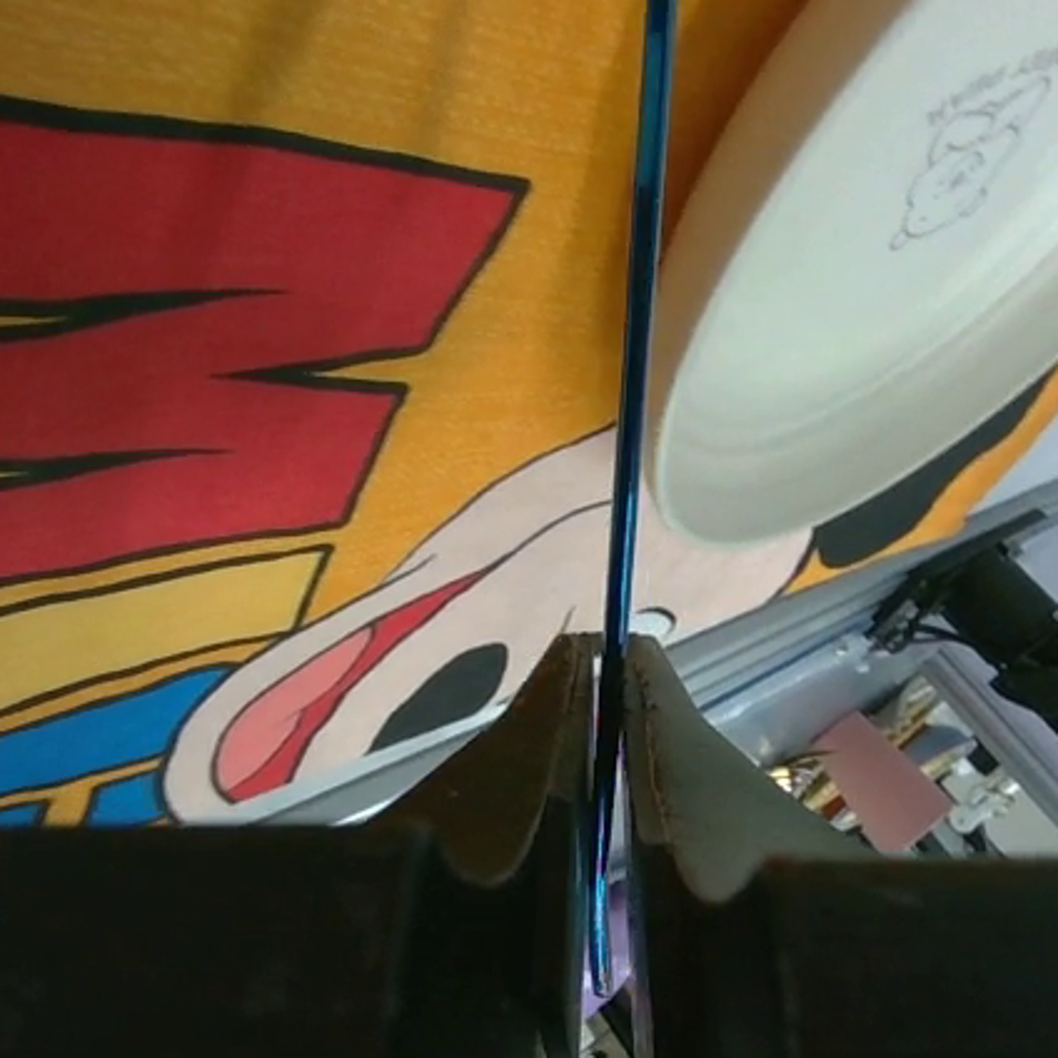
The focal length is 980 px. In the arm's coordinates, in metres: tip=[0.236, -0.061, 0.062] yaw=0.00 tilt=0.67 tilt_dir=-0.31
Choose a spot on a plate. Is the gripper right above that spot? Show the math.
Plate: at (994, 121)
Where the gripper would land: (423, 433)
Error right in the picture ≈ 0.132 m
Error up in the picture ≈ 0.006 m
Picture right, in the arm's axes = (cos(yaw), sin(yaw)) = (cos(0.00), sin(0.00)) = (1.000, 0.000)
Picture up, in the arm's axes = (-sin(yaw), cos(yaw)) = (0.000, 1.000)
Move = error right · picture right + error up · picture up = 0.132 · (1.000, 0.000) + 0.006 · (0.000, 1.000) = (0.132, 0.006) m
Target = tip + move = (0.236, -0.061) + (0.132, 0.006) = (0.368, -0.055) m
Distance to move = √(0.132² + 0.006²) = 0.132 m
Lined up (within 0.02 m)? 0.132 ≥ 0.02, so no
